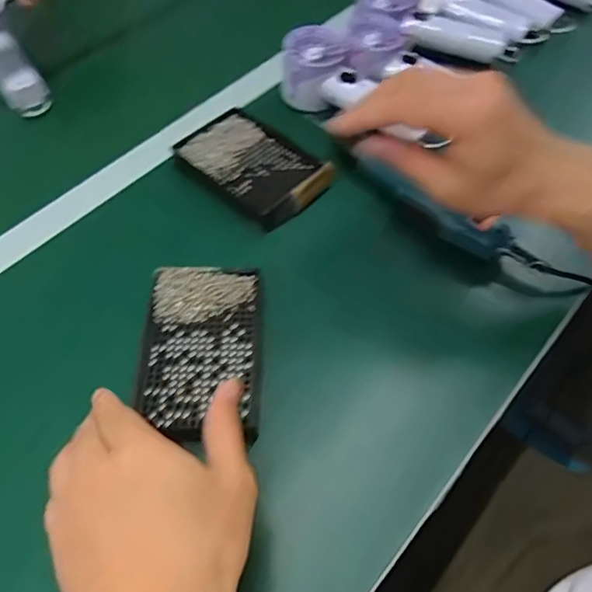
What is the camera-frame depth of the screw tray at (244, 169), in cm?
50.8
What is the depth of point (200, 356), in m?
0.391
